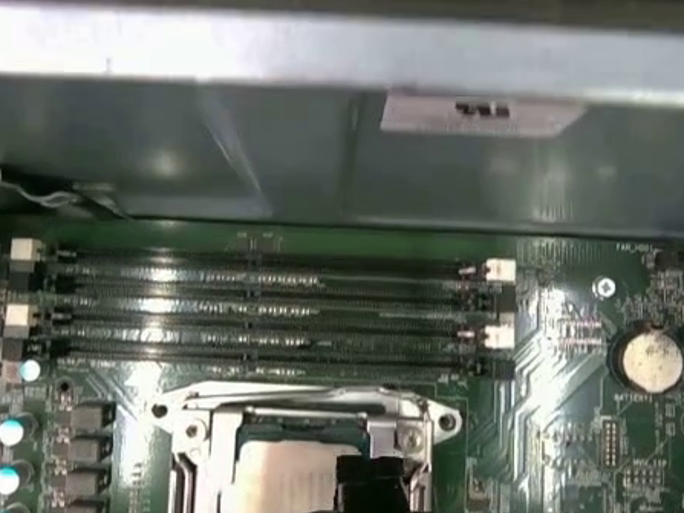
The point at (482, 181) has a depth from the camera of 0.140 m.
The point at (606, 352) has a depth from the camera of 0.204 m.
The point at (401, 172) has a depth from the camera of 0.135 m.
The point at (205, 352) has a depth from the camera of 0.198 m.
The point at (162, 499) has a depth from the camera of 0.194 m.
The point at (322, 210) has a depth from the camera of 0.180 m.
